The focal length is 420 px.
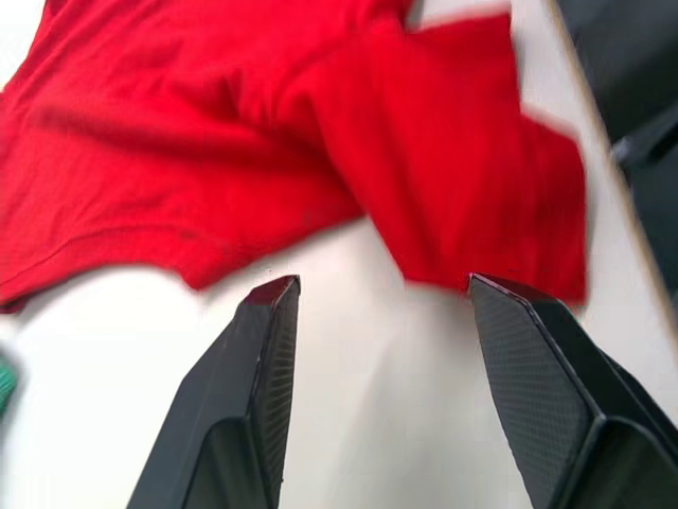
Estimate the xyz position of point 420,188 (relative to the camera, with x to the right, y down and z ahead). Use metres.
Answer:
(0.023, -0.019, 0.119)

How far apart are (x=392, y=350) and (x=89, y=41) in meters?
0.285

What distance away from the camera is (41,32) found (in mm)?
290

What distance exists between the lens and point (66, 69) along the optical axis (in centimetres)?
26.8

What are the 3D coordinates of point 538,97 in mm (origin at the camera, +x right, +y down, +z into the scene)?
(71, -55, 146)

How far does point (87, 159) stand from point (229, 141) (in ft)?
0.323

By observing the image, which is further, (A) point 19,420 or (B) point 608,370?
(A) point 19,420

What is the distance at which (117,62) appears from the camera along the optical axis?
0.256m

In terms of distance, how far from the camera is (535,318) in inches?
2.71

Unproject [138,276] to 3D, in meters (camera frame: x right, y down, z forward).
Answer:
(-0.094, 0.011, 0.196)

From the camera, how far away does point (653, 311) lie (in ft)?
0.363

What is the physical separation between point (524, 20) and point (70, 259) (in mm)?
238

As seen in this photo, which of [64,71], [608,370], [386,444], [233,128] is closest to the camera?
[608,370]

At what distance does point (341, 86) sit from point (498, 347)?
10.0cm

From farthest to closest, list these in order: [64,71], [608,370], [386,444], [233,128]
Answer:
[64,71], [233,128], [386,444], [608,370]

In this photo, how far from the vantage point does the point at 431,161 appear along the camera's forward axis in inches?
4.75

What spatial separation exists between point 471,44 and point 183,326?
162mm

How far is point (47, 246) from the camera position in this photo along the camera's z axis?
8.76 inches

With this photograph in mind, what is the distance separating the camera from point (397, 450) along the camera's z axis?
4.56 inches

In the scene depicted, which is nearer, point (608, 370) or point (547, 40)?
point (608, 370)

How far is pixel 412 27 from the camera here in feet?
0.617

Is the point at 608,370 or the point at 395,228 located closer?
the point at 608,370

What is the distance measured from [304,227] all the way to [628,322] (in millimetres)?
107
